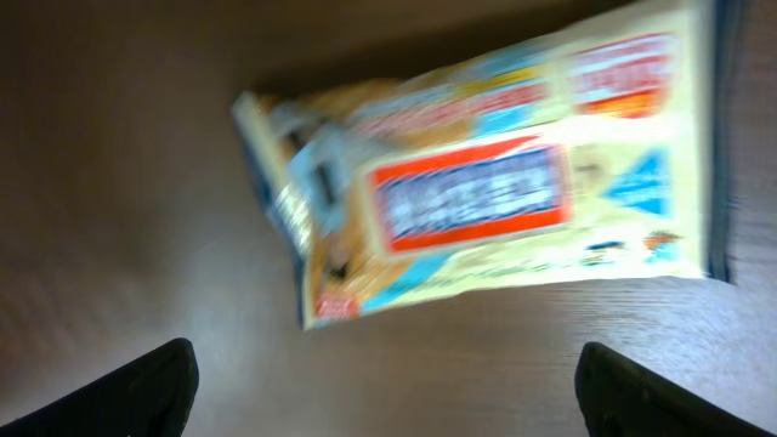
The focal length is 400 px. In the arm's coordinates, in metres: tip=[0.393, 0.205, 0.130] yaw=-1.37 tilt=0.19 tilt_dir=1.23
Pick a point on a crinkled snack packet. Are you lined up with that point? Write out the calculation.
Crinkled snack packet: pixel (519, 169)
Spot straight below the gripper: (421, 223)
Offset right in the image ≈ 0.042 m
Offset up in the image ≈ 0.028 m
Image right, in the arm's axes = (cos(yaw), sin(yaw)) = (cos(-1.37), sin(-1.37)) = (0.199, -0.980)
Image up, in the arm's axes = (-sin(yaw), cos(yaw)) = (0.980, 0.199)
Move = offset right · image right + offset up · image up = 0.042 · (0.199, -0.980) + 0.028 · (0.980, 0.199) = (0.036, -0.036) m
New position = tip + move = (0.393, 0.205) + (0.036, -0.036) = (0.429, 0.169) m
Distance to move = √(0.036² + (-0.036)²) = 0.051 m
Lined up (within 0.02 m)? 0.051 ≥ 0.02, so no
